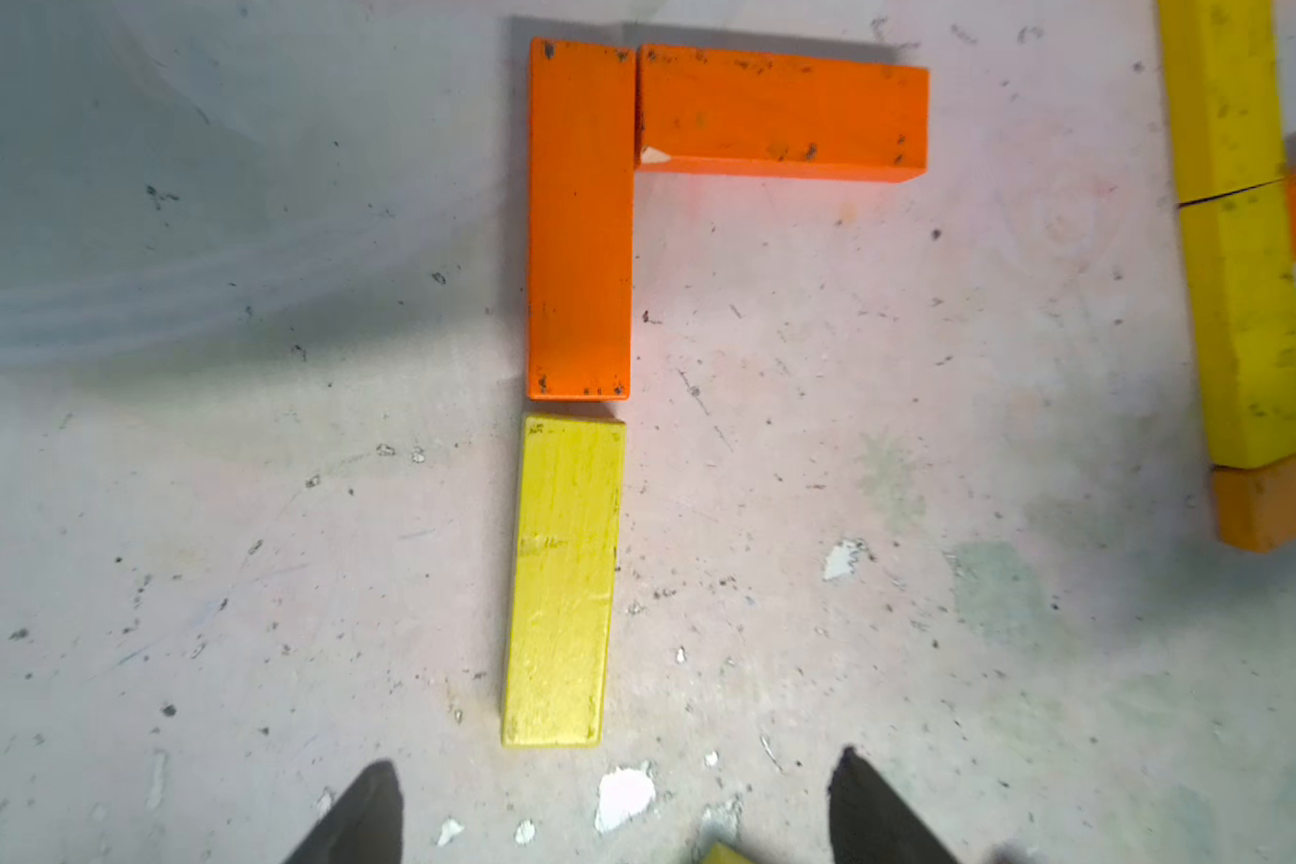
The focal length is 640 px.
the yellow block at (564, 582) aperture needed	2.9 centimetres.
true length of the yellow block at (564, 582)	8.8 centimetres.
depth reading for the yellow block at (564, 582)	18.0 centimetres.
